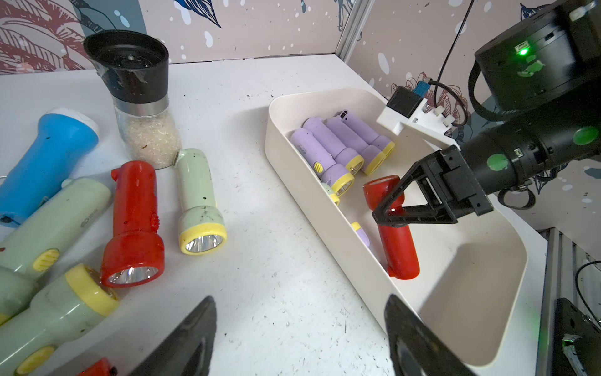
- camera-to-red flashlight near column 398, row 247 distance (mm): 255
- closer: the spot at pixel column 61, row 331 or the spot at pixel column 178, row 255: spot at pixel column 61, row 331
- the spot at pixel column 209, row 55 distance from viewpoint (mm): 473
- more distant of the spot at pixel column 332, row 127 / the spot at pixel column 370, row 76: spot at pixel column 370, row 76
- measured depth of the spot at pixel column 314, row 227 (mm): 288
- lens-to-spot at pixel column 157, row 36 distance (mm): 394
